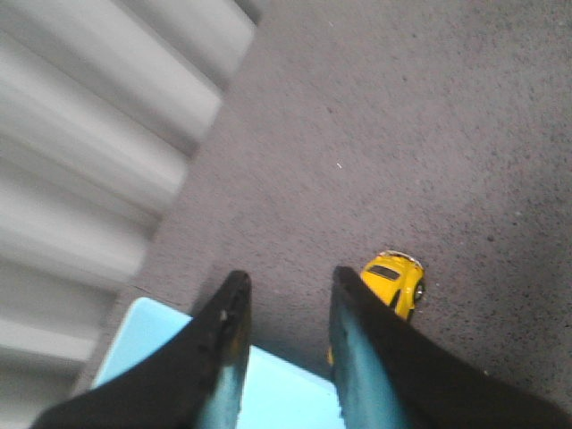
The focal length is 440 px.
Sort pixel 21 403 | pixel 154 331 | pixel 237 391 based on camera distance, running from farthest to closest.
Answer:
pixel 21 403 > pixel 154 331 > pixel 237 391

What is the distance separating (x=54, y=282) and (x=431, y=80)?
484mm

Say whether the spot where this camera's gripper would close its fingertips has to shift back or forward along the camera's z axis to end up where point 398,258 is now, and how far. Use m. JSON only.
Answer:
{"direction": "forward", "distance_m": 0.247}

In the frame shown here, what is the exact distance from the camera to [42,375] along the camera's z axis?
0.537 meters

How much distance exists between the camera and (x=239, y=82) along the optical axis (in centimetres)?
63.7

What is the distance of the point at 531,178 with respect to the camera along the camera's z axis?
0.345m

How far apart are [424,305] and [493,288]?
0.170 ft

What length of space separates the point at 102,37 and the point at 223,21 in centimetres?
18.8

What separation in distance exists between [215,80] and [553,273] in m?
0.499

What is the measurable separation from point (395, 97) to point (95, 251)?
0.406 meters

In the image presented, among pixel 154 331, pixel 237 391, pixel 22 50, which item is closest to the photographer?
pixel 237 391

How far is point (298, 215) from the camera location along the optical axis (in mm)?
462

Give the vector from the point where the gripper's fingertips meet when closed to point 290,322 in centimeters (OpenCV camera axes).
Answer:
(0.4, 8.4, 29.3)

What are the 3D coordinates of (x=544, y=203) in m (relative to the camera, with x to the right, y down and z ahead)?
(0.193, 0.005, 0.332)

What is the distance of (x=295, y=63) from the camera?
0.583 metres

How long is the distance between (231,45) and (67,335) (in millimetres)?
456

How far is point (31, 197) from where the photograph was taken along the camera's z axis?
482 millimetres

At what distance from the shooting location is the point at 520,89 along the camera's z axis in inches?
14.99

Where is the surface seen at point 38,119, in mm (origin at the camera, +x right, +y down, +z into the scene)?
(-282, -88, 507)

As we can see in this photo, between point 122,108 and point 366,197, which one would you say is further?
point 122,108

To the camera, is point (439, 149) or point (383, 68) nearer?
point (439, 149)

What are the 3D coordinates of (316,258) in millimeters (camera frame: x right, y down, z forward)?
(29, 60, 426)

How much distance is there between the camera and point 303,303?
1.349 feet

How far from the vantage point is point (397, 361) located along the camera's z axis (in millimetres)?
68

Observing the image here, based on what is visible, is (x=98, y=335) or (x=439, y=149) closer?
(x=439, y=149)

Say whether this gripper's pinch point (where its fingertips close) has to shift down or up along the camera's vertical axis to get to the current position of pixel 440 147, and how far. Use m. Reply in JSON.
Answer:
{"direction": "up", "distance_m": 0.078}

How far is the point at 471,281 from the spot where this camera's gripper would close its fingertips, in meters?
0.263
